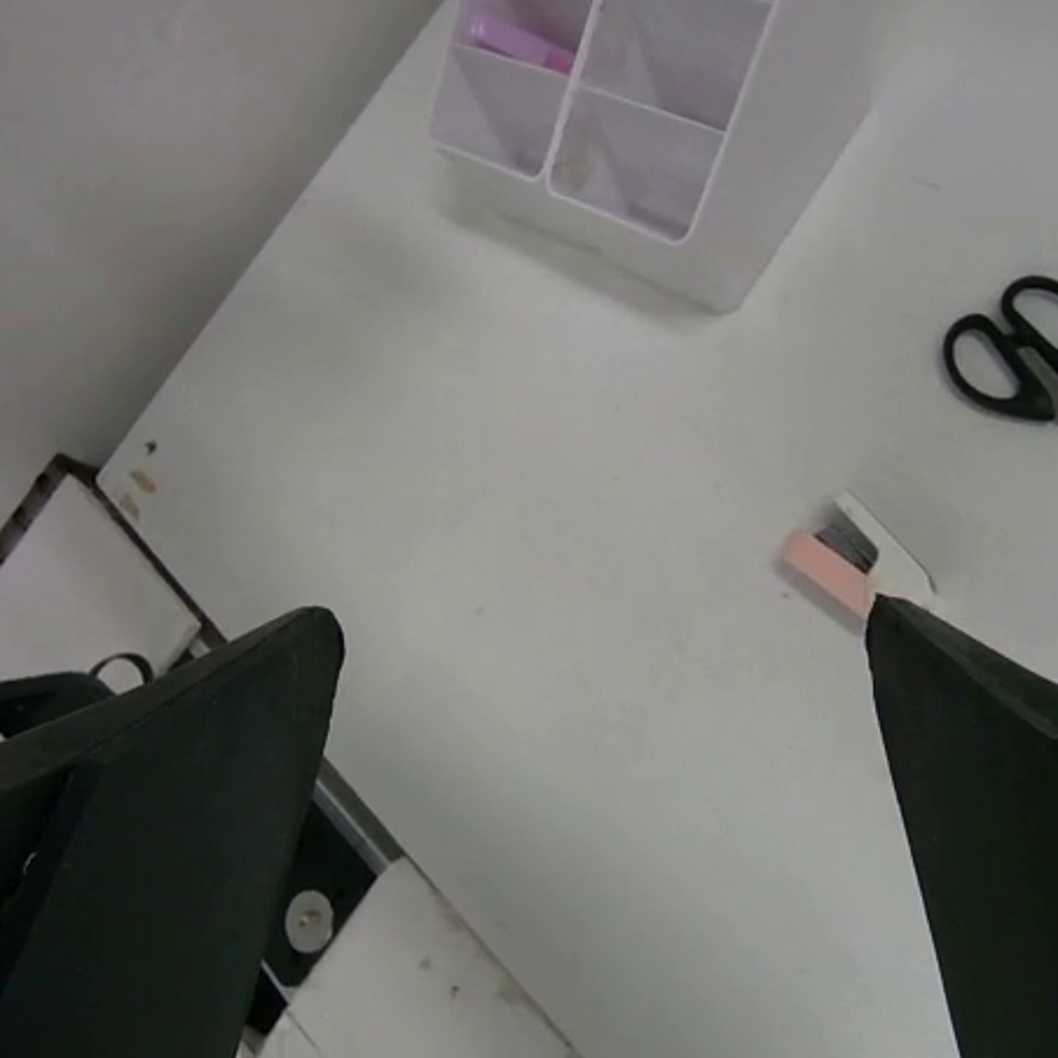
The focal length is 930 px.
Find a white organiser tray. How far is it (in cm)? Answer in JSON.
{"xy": [710, 101], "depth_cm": 48.8}
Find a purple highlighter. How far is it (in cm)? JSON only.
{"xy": [497, 36], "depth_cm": 48.5}
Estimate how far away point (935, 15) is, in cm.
48.2
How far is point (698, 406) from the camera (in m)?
0.470
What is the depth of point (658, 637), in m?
0.442
